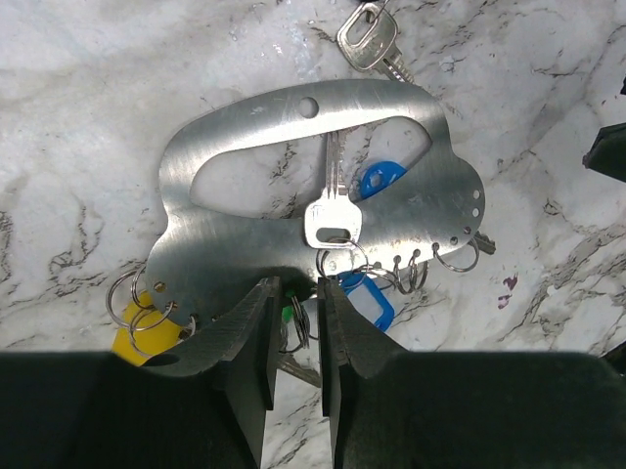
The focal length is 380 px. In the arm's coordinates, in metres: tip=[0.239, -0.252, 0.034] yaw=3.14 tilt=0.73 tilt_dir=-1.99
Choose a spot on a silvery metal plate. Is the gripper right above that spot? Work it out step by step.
Silvery metal plate: at (245, 244)
Where the gripper would land: (289, 278)
Error right in the image ~ -0.018 m
Error up in the image ~ 0.015 m
Image right, in the arm's axes = (cos(yaw), sin(yaw)) = (cos(3.14), sin(3.14)) = (-1.000, 0.002)
Image up, in the arm's axes = (-sin(yaw), cos(yaw)) = (-0.002, -1.000)
Move = error right * image right + error up * image up = -0.018 * (-1.000, 0.002) + 0.015 * (-0.002, -1.000) = (0.018, -0.015) m
Goal = tip + move = (0.239, -0.252) + (0.018, -0.015) = (0.257, -0.267) m
Length of the move = sqrt(0.018**2 + (-0.015)**2) = 0.023 m
Lined up (within 0.02 m)? 0.023 >= 0.02, so no
